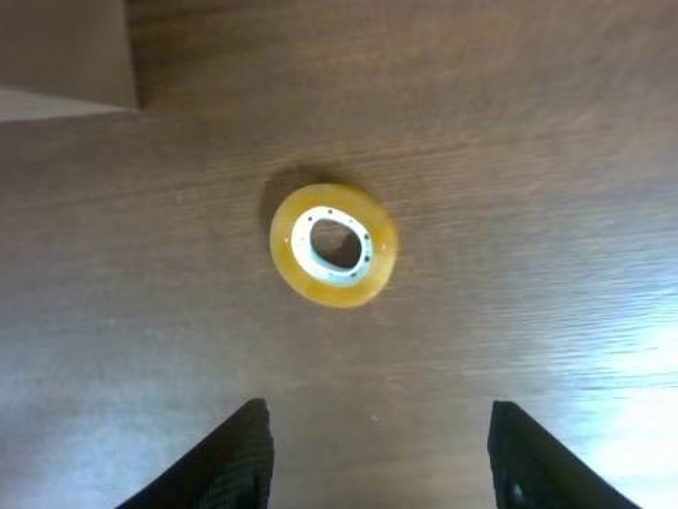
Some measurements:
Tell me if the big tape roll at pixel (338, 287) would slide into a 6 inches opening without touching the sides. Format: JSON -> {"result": true}
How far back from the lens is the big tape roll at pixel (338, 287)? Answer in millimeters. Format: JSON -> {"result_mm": 210}
